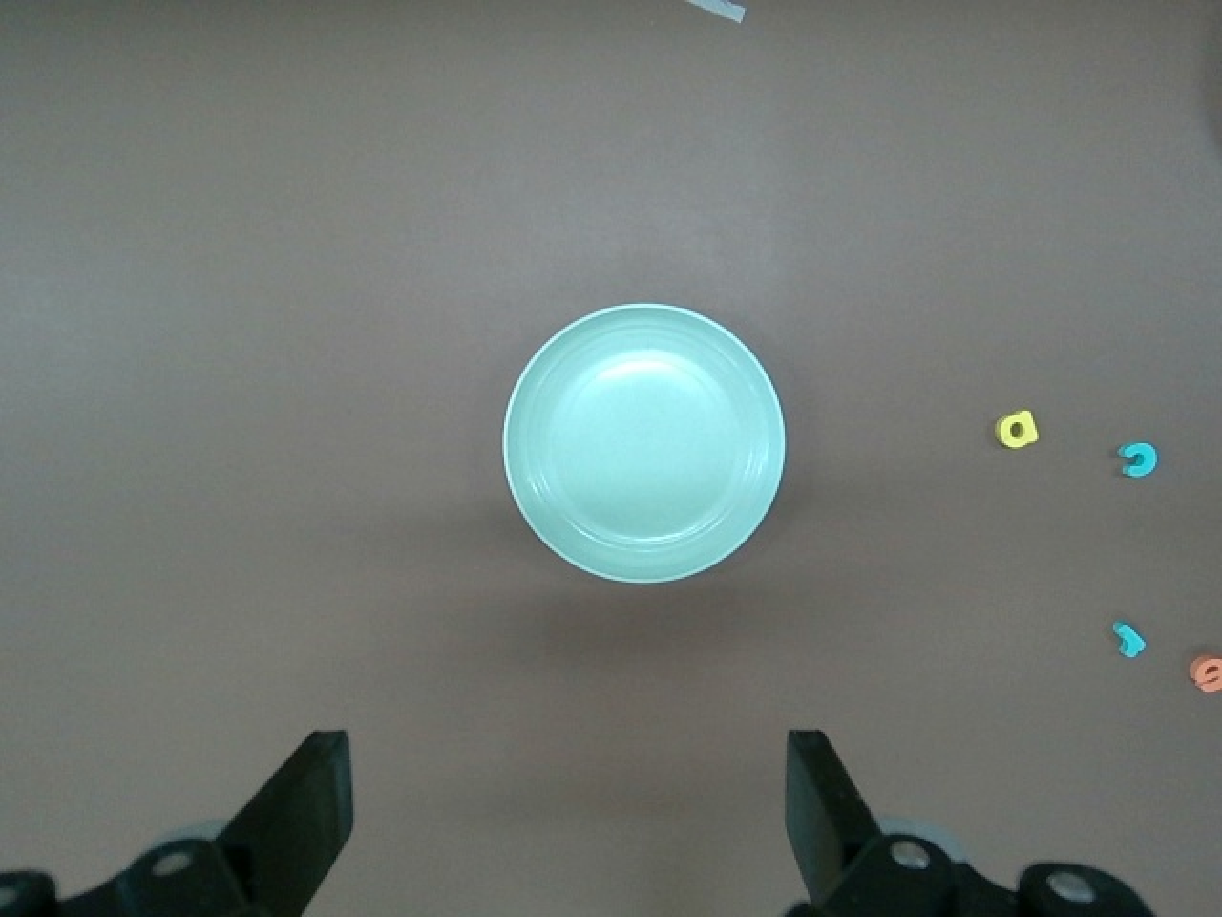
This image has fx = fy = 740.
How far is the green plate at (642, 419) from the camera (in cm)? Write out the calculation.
True size ≈ 19.5 cm
Opposite edges: (505, 443), (783, 443)
Apparent size = 783 − 505 = 278 px
Distance = focal length × true size / apparent size = 740 × 19.5 / 278 = 51.9 cm
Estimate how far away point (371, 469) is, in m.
0.550
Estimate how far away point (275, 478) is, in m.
0.553
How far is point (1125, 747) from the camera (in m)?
0.565
